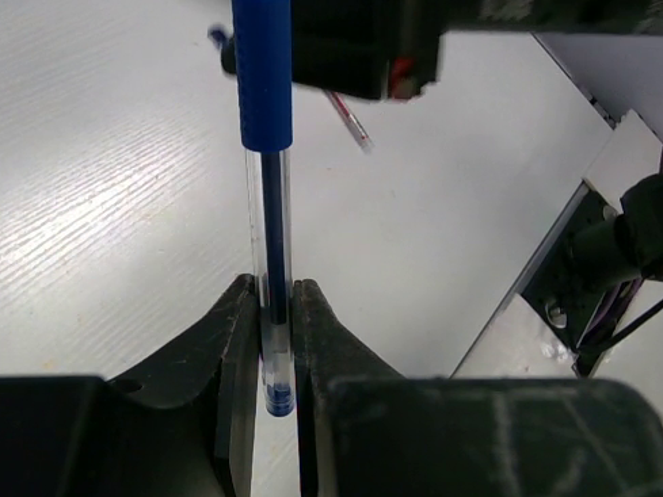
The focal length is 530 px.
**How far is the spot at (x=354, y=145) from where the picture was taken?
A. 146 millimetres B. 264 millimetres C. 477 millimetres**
C.

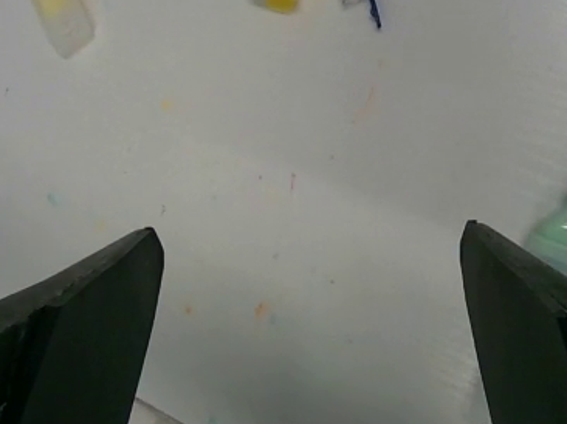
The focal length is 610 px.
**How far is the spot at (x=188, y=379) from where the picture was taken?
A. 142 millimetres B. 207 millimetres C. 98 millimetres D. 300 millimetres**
D.

